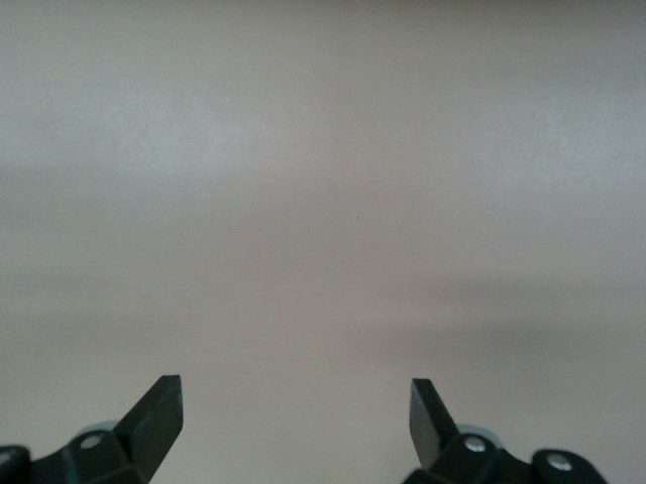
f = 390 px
In camera coordinates, the spot at pixel (490, 62) has a depth of 522mm.
A string stretched from the spot at pixel (391, 199) to the spot at pixel (490, 62) would measure 226mm.
In this image, the depth of the spot at pixel (70, 174) is roughly 553mm.
